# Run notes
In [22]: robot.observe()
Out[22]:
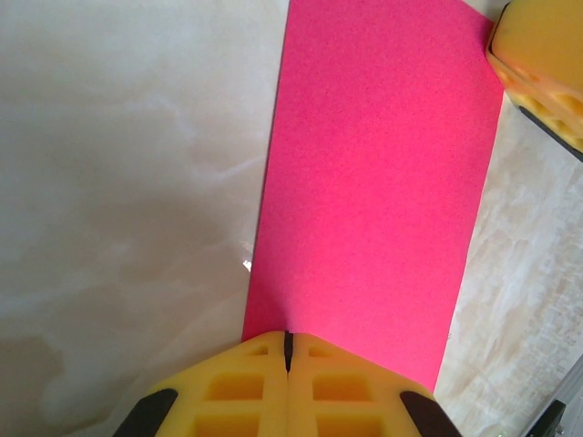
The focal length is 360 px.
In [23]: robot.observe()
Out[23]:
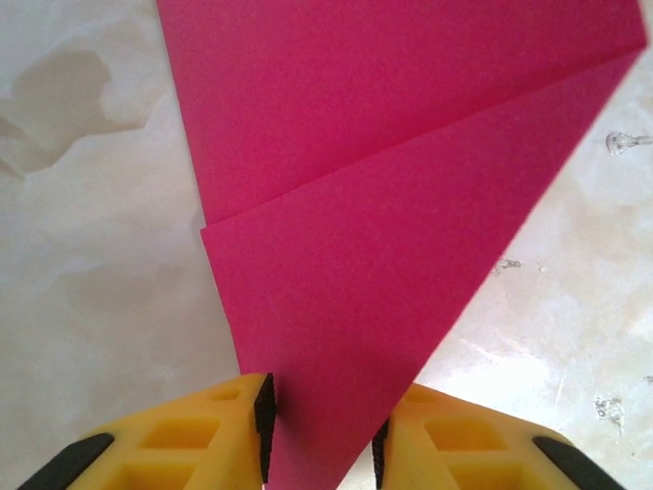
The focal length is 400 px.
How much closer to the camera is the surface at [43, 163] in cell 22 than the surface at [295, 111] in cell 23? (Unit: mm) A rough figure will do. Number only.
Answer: 53
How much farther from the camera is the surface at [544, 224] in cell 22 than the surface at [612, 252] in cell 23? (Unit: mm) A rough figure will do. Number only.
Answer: 78
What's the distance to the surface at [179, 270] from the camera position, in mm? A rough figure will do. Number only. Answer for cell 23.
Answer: 109
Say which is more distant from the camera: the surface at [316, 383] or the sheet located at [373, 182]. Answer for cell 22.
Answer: sheet located at [373, 182]
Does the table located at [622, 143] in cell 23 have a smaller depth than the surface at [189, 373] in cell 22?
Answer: No.
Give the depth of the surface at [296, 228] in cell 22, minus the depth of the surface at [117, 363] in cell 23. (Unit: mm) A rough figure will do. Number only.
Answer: -22
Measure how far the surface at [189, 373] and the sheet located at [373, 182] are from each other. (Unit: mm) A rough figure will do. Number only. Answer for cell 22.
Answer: 65
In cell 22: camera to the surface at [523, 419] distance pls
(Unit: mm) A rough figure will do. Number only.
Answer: 333
